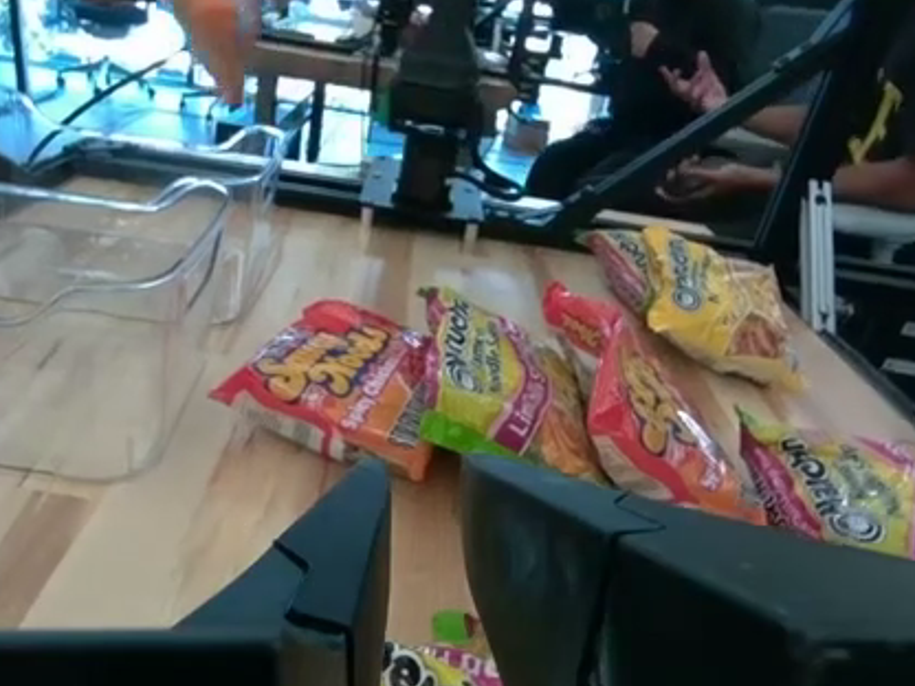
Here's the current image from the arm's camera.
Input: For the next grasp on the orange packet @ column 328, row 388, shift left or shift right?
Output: left
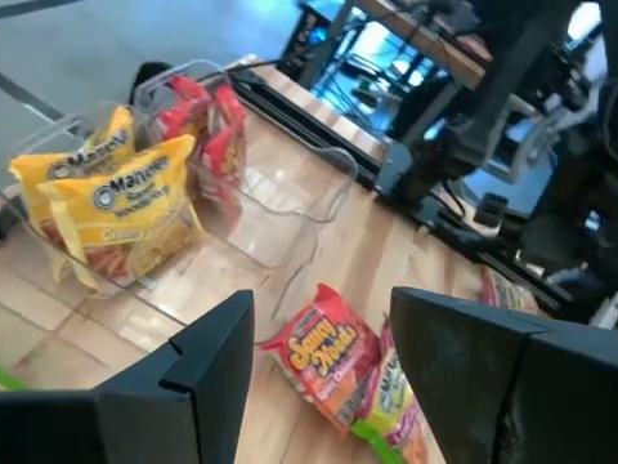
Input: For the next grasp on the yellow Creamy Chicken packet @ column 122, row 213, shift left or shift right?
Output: left
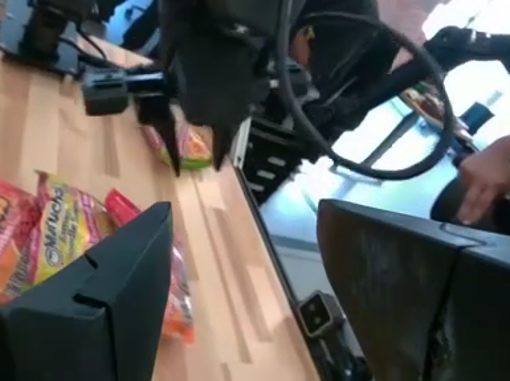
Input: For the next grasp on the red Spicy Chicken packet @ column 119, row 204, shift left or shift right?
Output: left
